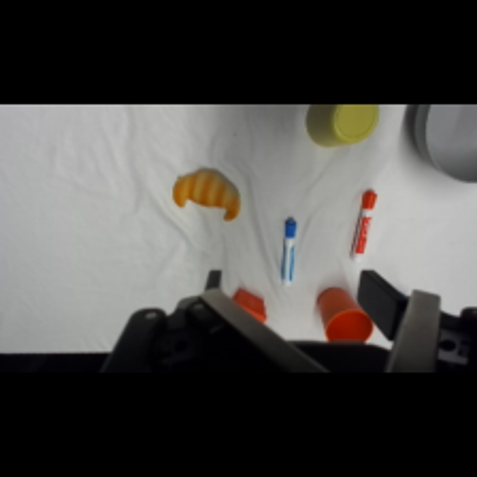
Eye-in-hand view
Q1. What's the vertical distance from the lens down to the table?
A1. ~42.3cm

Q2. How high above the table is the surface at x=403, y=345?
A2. ~36.5cm

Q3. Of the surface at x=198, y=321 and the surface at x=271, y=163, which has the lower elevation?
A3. the surface at x=271, y=163

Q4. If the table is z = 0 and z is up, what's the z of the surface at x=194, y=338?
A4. ~34.5cm

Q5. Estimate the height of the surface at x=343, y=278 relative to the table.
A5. ~0.0cm

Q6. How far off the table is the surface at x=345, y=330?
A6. ~4.9cm

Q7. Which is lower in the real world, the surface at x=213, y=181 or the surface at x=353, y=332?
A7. the surface at x=213, y=181

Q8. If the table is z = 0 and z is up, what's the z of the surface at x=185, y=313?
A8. ~33.6cm

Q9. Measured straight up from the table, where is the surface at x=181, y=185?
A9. ~1.5cm

